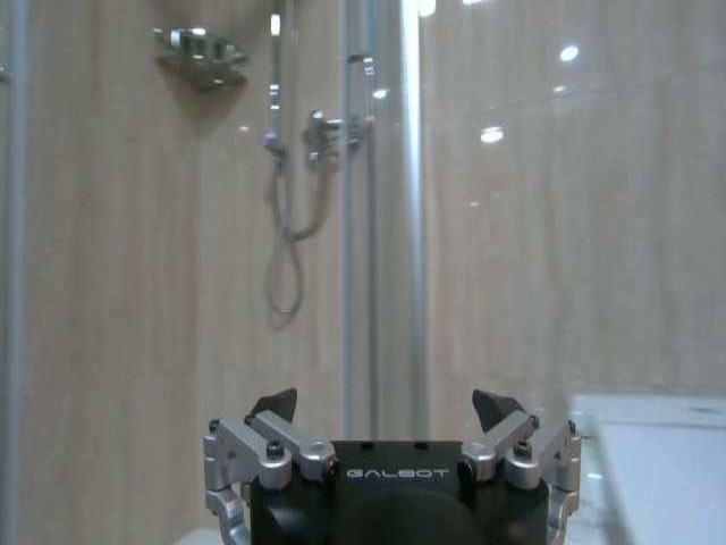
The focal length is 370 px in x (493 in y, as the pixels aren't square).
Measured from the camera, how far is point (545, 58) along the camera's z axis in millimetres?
1065

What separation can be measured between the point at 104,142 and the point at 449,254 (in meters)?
1.100

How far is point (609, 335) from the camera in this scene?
98.0 centimetres

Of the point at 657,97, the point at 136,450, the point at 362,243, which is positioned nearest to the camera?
the point at 362,243

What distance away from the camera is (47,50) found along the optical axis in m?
1.011

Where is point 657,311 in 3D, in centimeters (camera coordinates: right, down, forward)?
(75.1, 5.9, 94.7)

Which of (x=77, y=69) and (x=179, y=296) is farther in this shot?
(x=179, y=296)

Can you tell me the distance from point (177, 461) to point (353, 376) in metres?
0.925

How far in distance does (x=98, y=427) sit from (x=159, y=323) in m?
0.302

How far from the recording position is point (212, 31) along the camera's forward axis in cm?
149.4

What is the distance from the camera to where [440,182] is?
3.798 ft

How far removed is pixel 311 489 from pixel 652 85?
1219 millimetres

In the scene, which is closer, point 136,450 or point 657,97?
point 657,97

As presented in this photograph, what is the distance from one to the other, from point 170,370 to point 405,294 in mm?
867

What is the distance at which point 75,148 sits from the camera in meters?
1.066

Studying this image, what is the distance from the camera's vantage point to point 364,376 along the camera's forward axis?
791 millimetres

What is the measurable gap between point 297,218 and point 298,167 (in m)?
0.141

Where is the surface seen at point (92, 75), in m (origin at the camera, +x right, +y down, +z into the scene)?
(-0.827, -0.466, 1.115)

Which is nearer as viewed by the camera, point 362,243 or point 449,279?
point 362,243

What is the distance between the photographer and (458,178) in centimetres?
114.0

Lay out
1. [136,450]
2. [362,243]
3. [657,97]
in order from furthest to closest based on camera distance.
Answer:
[136,450], [657,97], [362,243]

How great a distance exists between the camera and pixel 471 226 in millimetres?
1122

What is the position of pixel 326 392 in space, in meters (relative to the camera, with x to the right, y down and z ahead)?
(-0.133, 0.280, 1.247)
